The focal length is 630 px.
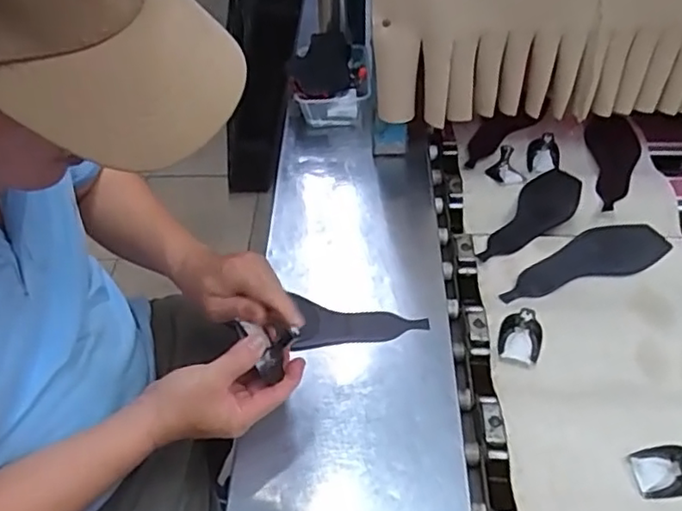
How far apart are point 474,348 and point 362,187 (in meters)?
0.310

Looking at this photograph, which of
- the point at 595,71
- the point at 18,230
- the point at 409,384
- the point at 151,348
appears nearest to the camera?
the point at 18,230

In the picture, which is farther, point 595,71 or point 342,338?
point 595,71

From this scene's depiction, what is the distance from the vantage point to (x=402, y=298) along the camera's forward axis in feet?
2.573

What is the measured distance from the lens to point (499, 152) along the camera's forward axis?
1.035 m

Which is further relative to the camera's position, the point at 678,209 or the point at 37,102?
the point at 678,209

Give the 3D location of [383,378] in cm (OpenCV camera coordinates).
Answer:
(4.7, 13.7, 70.4)

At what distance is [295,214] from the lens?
89.8 centimetres

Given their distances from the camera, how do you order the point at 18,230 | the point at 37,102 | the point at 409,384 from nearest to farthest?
the point at 37,102, the point at 18,230, the point at 409,384

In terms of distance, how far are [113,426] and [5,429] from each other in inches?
3.47

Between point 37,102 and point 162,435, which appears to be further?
point 162,435

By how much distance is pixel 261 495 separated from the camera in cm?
61.7

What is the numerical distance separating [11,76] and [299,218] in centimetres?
58.3

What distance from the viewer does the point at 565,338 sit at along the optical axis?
2.550ft

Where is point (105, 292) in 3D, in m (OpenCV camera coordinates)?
(-0.262, 0.042, 0.692)

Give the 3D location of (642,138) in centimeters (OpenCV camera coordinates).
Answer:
(47.8, -18.5, 102.8)

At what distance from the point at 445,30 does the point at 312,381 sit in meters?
0.473

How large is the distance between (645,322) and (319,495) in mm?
463

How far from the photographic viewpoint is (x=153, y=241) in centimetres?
70.1

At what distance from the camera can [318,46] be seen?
1.078 metres

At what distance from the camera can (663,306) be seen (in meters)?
0.816

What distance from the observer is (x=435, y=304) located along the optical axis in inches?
30.42

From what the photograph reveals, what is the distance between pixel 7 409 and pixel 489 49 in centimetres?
70.2
